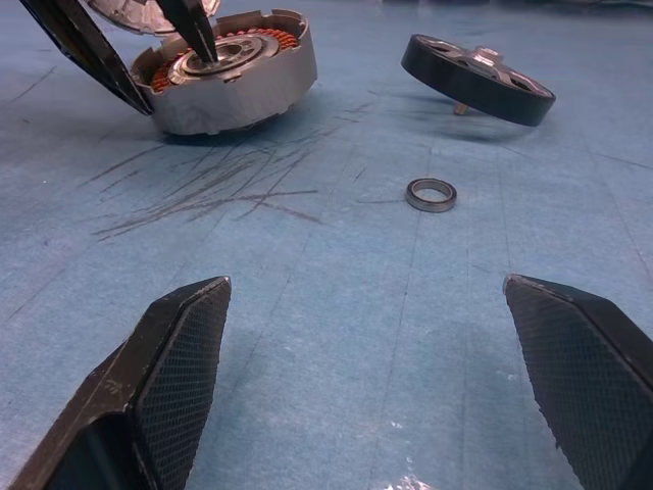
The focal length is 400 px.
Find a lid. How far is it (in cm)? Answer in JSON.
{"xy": [64, 19], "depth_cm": 16.5}
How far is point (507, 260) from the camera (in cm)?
14.3
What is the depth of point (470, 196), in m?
0.17
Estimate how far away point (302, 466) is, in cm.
9.1
